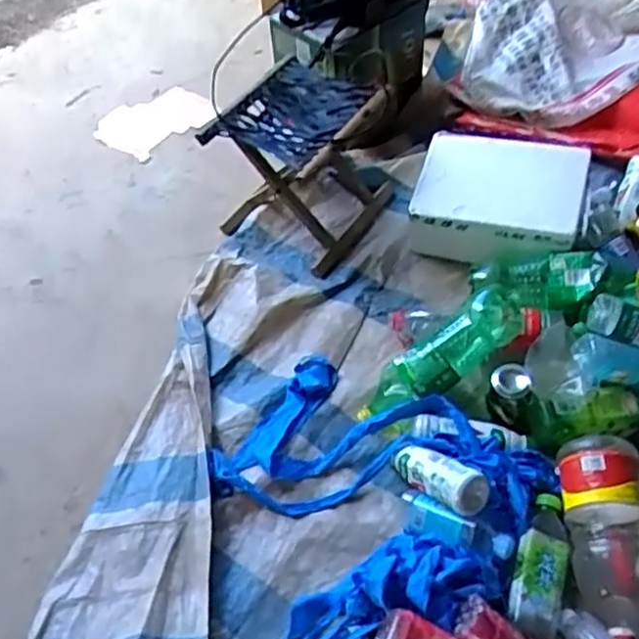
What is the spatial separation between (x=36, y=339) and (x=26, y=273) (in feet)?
0.724

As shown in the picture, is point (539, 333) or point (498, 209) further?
point (498, 209)

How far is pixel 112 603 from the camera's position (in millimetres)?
1071

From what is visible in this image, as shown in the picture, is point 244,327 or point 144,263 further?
point 144,263

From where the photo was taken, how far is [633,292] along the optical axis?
52.89 inches

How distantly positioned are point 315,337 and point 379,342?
0.131 meters

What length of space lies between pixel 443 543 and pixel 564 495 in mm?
216

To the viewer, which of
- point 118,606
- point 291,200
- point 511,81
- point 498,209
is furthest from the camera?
point 511,81

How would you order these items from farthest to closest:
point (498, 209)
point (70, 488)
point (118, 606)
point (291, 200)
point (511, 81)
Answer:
point (511, 81), point (291, 200), point (498, 209), point (70, 488), point (118, 606)

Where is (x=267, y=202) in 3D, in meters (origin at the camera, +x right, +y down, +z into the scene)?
(-0.124, -0.281, 1.661)

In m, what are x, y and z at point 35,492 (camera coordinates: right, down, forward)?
(-0.513, 0.313, 1.255)

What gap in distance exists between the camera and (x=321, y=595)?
42.02 inches

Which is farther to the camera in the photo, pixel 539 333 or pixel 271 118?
pixel 271 118

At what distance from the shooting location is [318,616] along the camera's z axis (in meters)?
1.049

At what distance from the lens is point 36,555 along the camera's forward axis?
117.8cm

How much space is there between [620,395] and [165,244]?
3.466 feet

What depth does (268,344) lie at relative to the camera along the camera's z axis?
56.24 inches

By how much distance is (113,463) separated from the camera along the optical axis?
4.111 ft

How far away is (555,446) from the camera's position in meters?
1.186

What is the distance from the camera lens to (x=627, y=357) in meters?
1.180

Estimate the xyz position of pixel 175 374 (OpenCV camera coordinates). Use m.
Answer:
(-0.283, 0.108, 1.365)

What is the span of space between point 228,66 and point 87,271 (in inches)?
37.08

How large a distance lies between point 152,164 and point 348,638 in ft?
4.534
